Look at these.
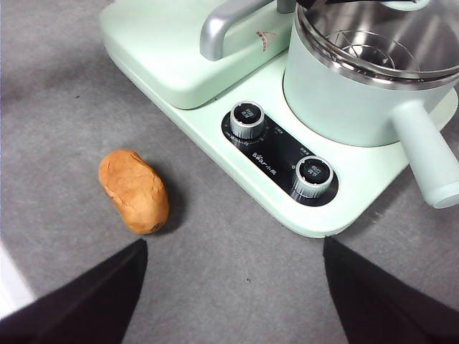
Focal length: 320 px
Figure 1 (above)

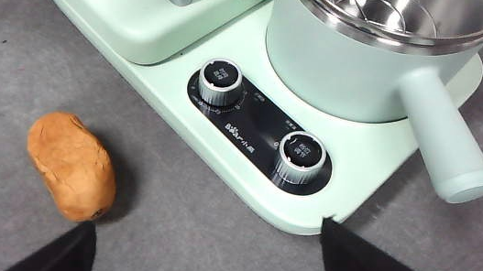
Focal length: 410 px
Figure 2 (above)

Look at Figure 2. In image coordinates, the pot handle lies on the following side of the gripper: right.
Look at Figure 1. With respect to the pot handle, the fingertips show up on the left side of the frame.
